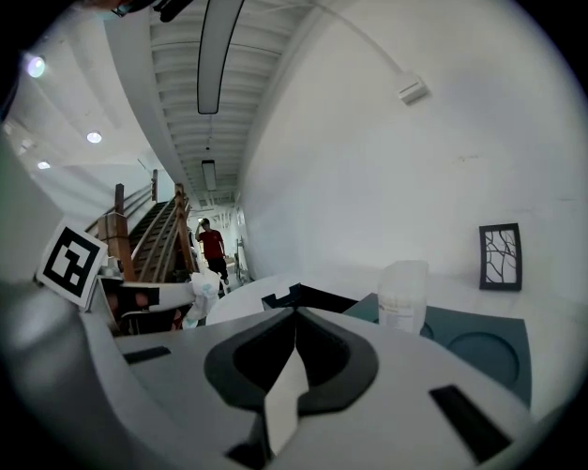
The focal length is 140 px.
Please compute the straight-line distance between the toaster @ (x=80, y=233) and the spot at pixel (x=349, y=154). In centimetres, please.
I don't see the toaster anywhere in the frame.
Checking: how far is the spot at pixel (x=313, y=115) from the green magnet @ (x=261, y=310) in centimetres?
There isn't a green magnet in this view.
